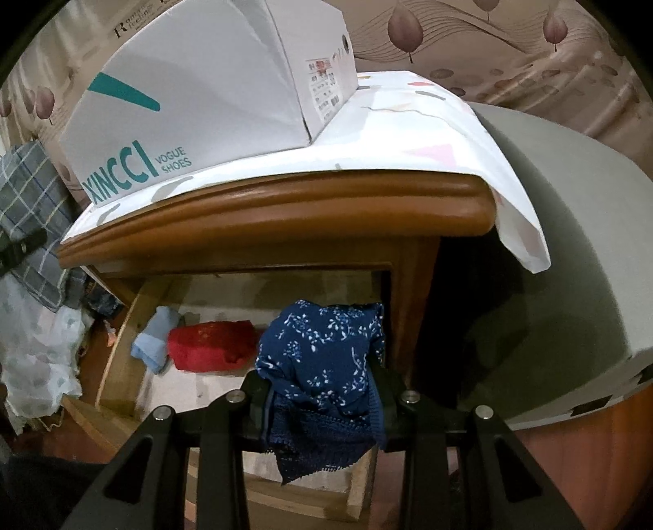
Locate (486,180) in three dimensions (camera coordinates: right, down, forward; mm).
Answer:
(66, -41, 79)

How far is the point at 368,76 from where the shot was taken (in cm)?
27.8

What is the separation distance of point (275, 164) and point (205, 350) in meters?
0.238

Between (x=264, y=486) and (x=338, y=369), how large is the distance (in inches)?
7.48

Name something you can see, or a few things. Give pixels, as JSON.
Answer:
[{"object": "grey mattress", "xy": [571, 253]}]

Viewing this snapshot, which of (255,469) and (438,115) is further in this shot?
(255,469)

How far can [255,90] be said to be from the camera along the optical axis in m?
0.095

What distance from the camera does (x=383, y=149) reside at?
0.324 feet

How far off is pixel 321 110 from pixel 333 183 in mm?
72

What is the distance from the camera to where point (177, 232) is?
0.123m

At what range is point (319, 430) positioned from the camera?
8.1cm

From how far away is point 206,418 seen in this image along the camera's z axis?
0.062 meters

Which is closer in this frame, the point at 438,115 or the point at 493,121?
the point at 438,115

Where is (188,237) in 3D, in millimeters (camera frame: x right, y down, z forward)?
(-73, -24, 122)

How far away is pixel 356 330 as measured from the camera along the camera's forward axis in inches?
3.89

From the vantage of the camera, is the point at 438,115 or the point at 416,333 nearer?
the point at 438,115

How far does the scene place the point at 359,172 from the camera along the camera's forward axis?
9.2 centimetres

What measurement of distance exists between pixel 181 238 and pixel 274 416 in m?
0.105
